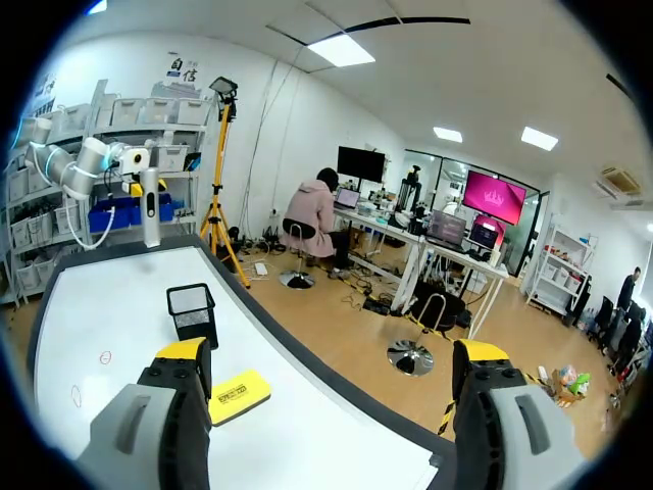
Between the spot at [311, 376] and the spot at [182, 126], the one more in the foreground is the spot at [311, 376].
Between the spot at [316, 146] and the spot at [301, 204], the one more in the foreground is the spot at [301, 204].
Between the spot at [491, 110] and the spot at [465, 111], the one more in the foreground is the spot at [491, 110].
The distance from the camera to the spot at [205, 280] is 0.5 m.
